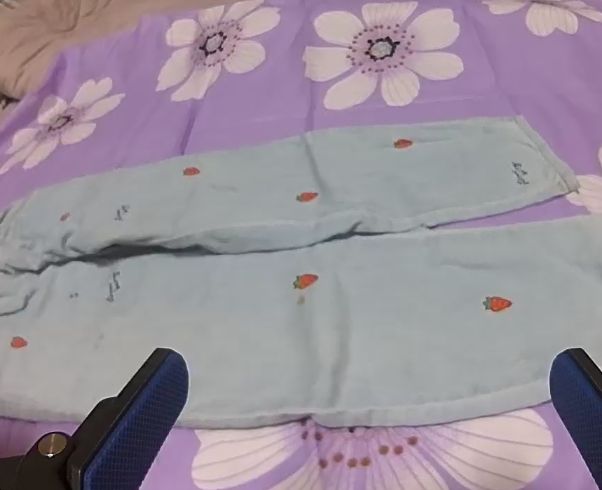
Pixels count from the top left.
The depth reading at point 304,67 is 58 cm.
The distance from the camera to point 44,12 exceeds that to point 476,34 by 35 cm.
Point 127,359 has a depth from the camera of 31 cm.
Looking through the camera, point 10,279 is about 41 cm away.
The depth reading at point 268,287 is 34 cm.
